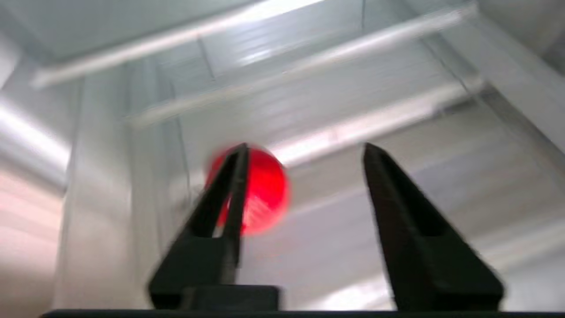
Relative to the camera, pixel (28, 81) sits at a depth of 0.241 m.
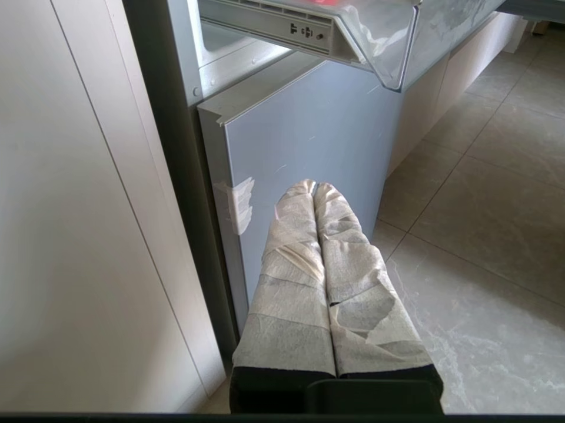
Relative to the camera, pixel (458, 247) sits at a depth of 1.333 m.
